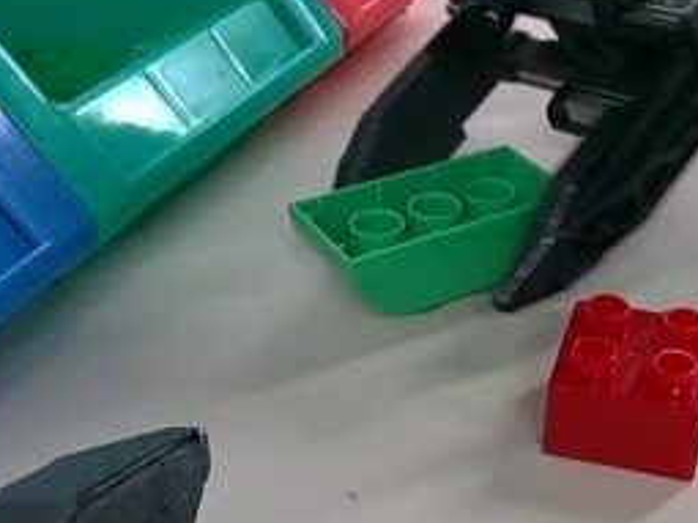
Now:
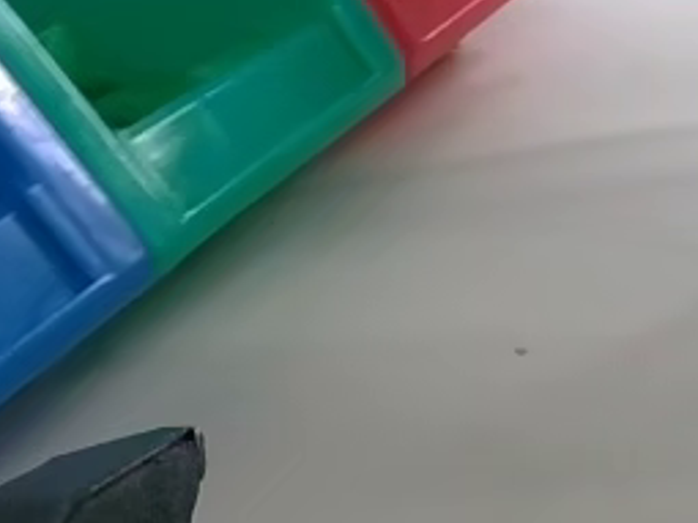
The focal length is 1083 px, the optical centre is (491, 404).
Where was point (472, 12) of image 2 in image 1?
out of view
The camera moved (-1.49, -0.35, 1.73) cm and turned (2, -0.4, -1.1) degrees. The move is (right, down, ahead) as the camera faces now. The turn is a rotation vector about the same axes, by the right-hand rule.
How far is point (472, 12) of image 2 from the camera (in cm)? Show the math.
Match in image 1: out of view, so can't triangulate
Depth ≈ 33.6 cm
